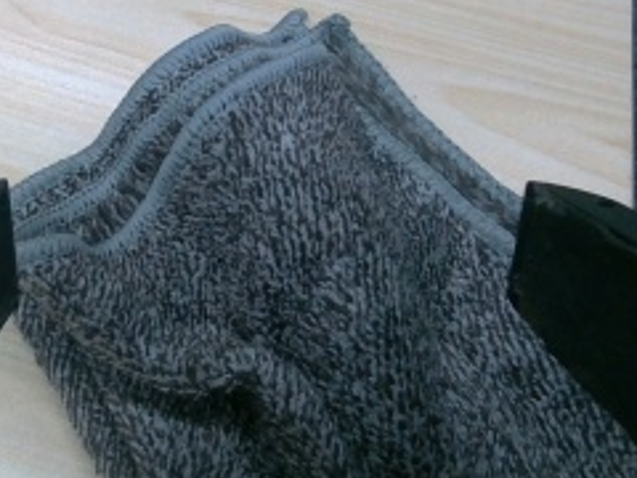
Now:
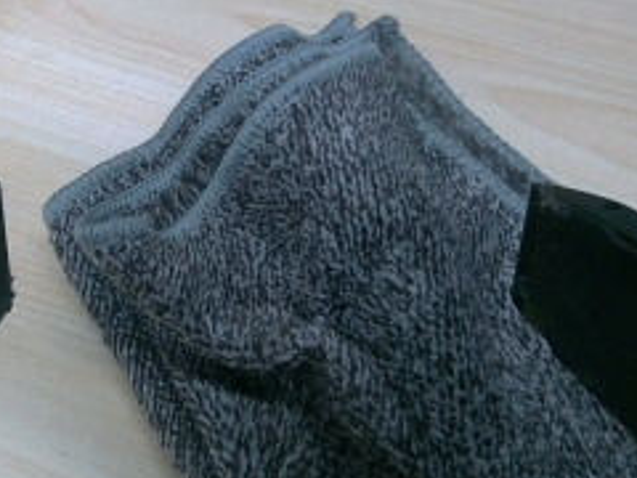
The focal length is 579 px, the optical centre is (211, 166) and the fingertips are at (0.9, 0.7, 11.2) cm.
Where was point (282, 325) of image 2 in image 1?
[219, 346]
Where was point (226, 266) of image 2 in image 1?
[165, 282]
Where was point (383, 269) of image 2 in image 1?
[322, 286]
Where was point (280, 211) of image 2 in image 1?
[218, 224]
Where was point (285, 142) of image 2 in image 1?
[222, 152]
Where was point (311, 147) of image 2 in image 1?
[249, 157]
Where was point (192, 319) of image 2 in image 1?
[123, 343]
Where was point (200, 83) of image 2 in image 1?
[137, 88]
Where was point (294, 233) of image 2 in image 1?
[233, 248]
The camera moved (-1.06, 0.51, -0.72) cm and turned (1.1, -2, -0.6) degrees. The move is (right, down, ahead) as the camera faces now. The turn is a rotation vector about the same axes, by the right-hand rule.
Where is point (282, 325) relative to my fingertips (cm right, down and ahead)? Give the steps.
In image 1: (219, 346)
Lens distortion: small
Without the rotation = (219, 346) rotated by (-1.1, 2, 0.6) degrees = (237, 359)
Shift in x = 237 - 282 = -45 px
Pixels from centre = 237 - 211 = 26 px
Depth = (focal length · move right - pixels from centre · move ahead) / shift = (579 · (-1.06) - 26 · (-0.72)) / (-45) = (-613.74 - (-18.72)) / (-45) = -595.02 / (-45) = 13.2 cm
Right of the camera = (x - centre x) · depth / focal length = (282 - 211) · 13.2 / 579 = 1.6 cm
Down from the camera = (y - centre y) · depth / focal length = (325 - 166) · 13.2 / 579 = 3.6 cm
From the fingertips = (right, down, depth) - fingertips = (1.6, 3.6, 13.2) - (0.9, 0.7, 11.2) = (0.7, 2.9, 2.0) cm
Would closing now pinch that exact spot? no
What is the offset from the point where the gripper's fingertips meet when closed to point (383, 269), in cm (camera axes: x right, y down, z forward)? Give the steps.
In image 1: (322, 286)
Lens distortion: small
Without the rotation = (322, 286) rotated by (-1.1, 2, 0.6) degrees = (342, 300)
Shift in x = 342 - 383 = -41 px
Pixels from centre = 342 - 211 = 131 px
Depth = (focal length · move right - pixels from centre · move ahead) / shift = (579 · (-1.06) - 131 · (-0.72)) / (-41) = (-613.74 - (-94.32)) / (-41) = -519.42 / (-41) = 12.7 cm
Right of the camera = (x - centre x) · depth / focal length = (383 - 211) · 12.7 / 579 = 3.8 cm
Down from the camera = (y - centre y) · depth / focal length = (269 - 166) · 12.7 / 579 = 2.3 cm
From the fingertips = (right, down, depth) - fingertips = (3.8, 2.3, 12.7) - (0.9, 0.7, 11.2) = (2.9, 1.6, 1.5) cm
Would closing now pinch that exact spot? no
